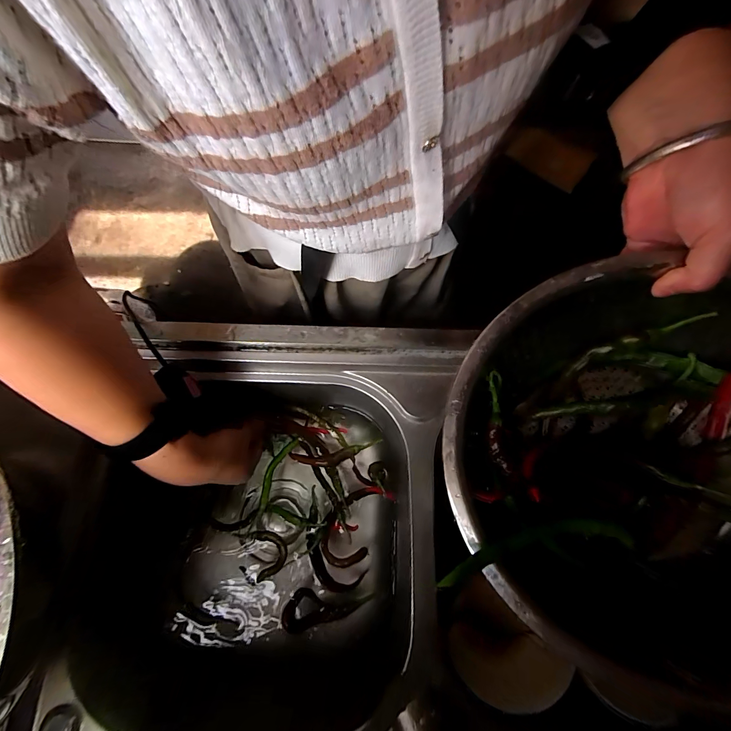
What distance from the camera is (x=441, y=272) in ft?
1.573

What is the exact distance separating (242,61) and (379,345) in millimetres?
281

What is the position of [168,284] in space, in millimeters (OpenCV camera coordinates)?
(-728, -300, 1288)

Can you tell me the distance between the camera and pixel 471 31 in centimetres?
16.8

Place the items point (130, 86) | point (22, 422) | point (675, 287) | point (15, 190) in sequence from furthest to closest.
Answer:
point (22, 422) > point (675, 287) > point (15, 190) > point (130, 86)

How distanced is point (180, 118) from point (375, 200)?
0.412ft

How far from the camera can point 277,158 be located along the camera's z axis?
18.7 cm

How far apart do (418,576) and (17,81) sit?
433 millimetres

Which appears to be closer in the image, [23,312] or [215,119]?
[215,119]

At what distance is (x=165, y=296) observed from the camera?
4.173 feet

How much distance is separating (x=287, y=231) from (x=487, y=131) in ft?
0.520

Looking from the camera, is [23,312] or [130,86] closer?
[130,86]

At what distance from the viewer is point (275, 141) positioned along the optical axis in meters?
0.177

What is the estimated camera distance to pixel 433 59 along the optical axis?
0.568 feet

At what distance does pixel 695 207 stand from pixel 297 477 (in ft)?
1.604

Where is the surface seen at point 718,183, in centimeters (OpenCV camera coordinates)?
(19.0, -9.8, 18.7)

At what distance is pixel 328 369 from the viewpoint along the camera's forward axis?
41.4cm

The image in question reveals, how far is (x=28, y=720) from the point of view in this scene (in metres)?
0.303

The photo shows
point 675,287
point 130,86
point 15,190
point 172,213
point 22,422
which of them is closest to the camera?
point 130,86

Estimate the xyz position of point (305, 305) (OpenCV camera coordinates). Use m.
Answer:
(-0.077, -0.077, 0.449)

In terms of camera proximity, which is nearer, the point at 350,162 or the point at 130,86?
the point at 130,86

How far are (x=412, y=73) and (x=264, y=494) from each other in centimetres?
46.4

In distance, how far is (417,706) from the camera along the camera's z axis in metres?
0.251
